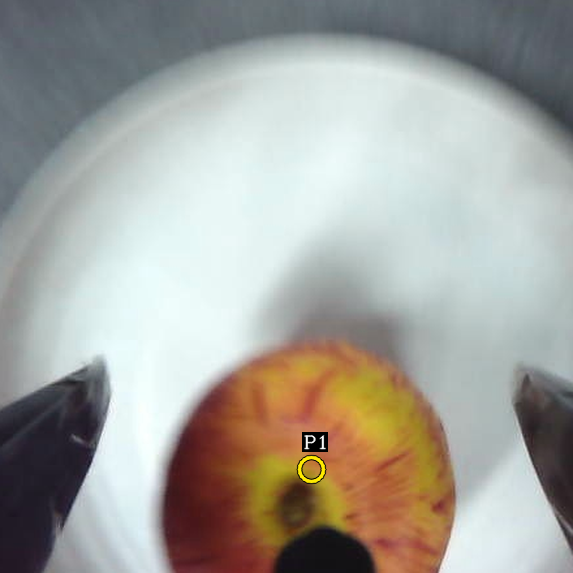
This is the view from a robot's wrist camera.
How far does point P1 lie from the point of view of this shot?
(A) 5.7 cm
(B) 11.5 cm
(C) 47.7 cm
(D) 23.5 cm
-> B
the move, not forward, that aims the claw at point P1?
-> left by 0.1 cm, down by 0.7 cm
